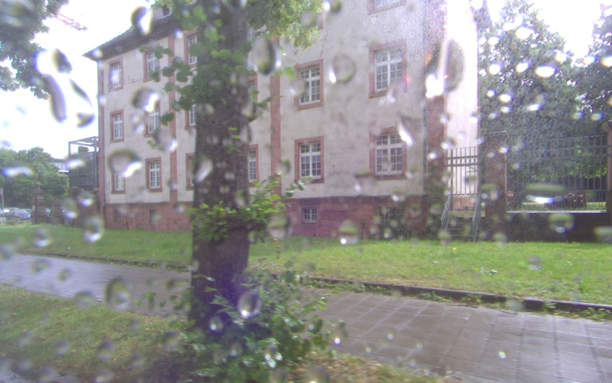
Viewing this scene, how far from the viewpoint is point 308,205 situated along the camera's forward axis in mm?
17090

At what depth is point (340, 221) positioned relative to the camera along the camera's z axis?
16.2 m

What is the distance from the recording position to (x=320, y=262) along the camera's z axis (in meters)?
8.24

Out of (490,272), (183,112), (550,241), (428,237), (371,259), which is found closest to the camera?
(183,112)

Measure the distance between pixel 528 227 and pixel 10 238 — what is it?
20.7 meters

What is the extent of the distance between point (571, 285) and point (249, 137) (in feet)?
17.5

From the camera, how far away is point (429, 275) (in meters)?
6.39

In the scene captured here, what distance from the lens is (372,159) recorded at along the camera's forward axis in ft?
51.2

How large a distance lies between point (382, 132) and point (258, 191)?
12.8 meters

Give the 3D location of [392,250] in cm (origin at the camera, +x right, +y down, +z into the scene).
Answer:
(224, 148, 958)

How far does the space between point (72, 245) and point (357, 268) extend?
35.7 ft

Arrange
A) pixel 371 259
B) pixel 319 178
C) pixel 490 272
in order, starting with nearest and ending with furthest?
1. pixel 490 272
2. pixel 371 259
3. pixel 319 178

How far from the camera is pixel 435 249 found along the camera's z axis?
9718 mm

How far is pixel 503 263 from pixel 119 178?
24.8m

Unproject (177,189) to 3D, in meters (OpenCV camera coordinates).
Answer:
(-7.55, -0.09, 21.99)

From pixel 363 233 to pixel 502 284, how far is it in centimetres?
1008

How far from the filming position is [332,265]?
759 centimetres

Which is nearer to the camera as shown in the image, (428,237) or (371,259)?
(371,259)

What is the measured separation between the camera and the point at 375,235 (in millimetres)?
15340

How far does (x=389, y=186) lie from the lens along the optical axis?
15.2m

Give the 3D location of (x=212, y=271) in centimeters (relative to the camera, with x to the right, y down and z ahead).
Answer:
(-200, 165, 793)

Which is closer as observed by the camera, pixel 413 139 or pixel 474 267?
pixel 474 267
